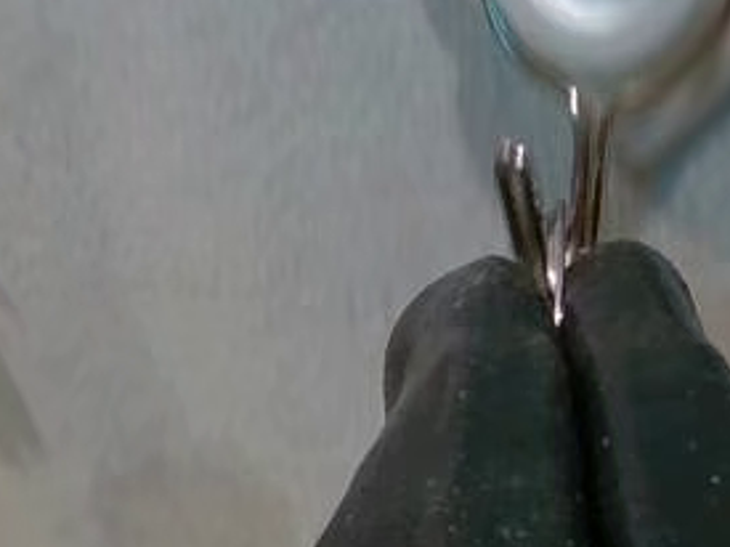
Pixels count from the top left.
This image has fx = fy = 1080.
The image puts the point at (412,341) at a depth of 97 millimeters.
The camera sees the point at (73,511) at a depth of 236 millimeters.
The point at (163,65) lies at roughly 163 millimeters from the camera.
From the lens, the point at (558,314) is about 103 millimeters away.
